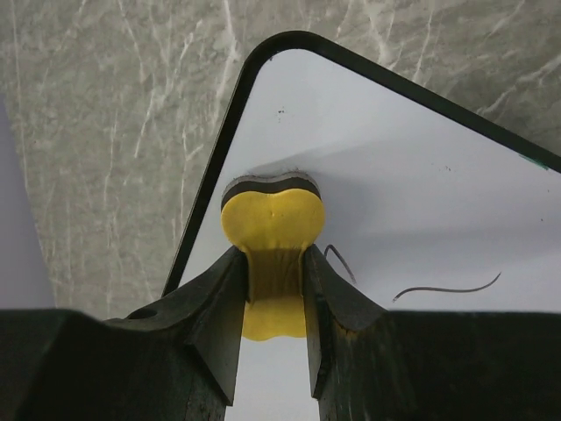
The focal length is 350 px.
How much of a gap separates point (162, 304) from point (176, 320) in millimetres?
16

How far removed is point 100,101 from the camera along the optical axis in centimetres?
39.8

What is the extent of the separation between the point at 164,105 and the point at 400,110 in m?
0.28

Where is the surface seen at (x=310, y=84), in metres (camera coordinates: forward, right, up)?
(0.114, 0.008, 0.041)

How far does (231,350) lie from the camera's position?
0.10 meters

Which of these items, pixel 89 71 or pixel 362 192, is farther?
pixel 89 71

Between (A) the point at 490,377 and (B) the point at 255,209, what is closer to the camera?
(A) the point at 490,377

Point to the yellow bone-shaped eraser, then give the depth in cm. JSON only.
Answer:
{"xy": [273, 217], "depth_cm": 12.2}

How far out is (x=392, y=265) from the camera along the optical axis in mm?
147

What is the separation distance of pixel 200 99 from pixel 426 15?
0.20 m

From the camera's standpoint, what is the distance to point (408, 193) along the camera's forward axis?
0.430 ft

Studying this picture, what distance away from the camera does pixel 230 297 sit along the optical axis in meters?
0.10

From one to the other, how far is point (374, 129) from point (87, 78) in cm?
40.8

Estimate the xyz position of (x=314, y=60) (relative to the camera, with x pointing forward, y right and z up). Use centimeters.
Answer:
(11.1, 0.9, 4.8)

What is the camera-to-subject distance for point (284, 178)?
126 mm

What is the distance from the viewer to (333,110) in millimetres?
118

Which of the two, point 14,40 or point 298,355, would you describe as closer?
point 298,355

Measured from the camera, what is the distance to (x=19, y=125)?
0.52 meters
